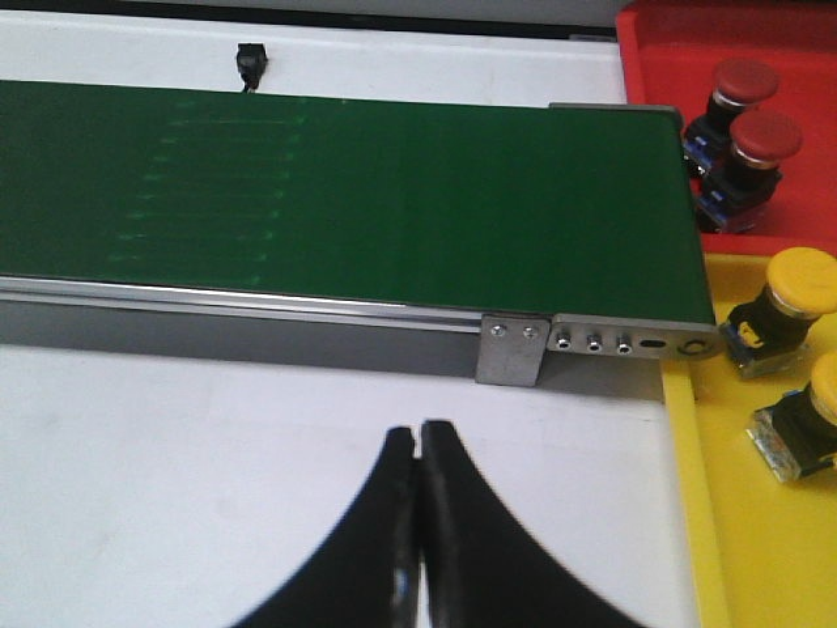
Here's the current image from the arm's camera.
Which one is more in the foreground, the red button near (748, 81) or the yellow tray near (763, 535)?
yellow tray
For this image, determine the depth of the yellow button near (801, 274). I need it in meters.
0.307
Find the true width of the red button near (748, 81). I need it in meters.
0.036
Estimate depth: the green conveyor belt near (449, 206). I need it in meters.
0.346
